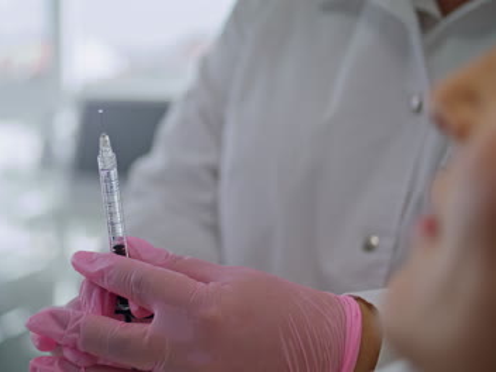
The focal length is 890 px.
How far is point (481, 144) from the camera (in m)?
0.31
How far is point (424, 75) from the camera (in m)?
0.59
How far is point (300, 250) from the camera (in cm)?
62.8
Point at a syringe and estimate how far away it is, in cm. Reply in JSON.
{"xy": [113, 210], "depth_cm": 49.5}
